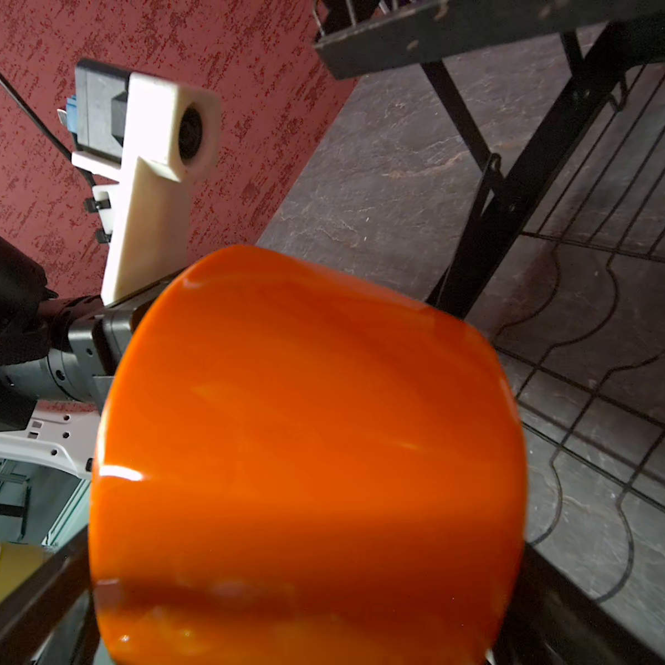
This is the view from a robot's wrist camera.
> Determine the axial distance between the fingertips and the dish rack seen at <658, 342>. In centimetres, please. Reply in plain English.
13.2 cm more.
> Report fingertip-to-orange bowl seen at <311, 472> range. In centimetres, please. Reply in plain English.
Approximately 4.4 cm.
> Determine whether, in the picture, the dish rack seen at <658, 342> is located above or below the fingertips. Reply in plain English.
In the picture, the dish rack seen at <658, 342> is above the fingertips.
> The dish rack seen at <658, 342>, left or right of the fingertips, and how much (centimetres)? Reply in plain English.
For the dish rack seen at <658, 342>: 21.7 cm right.
